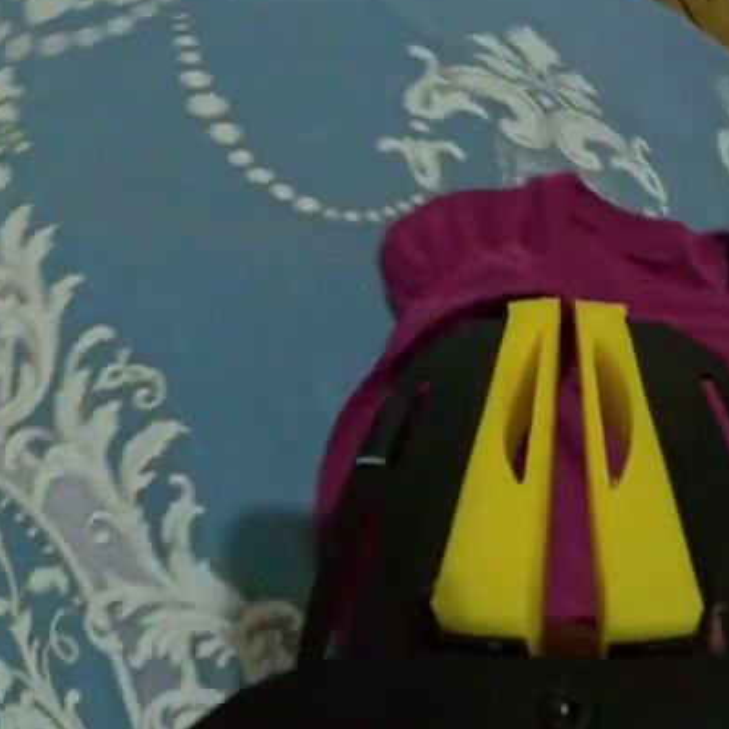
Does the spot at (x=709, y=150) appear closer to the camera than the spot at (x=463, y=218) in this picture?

No.

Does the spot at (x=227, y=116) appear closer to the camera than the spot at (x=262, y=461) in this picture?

No.

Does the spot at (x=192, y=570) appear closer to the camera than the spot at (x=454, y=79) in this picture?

Yes.

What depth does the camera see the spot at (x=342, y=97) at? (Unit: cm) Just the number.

41.5

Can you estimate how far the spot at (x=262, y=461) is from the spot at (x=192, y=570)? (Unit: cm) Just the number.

7.4

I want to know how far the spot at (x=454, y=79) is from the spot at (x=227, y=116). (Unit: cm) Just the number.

23.0

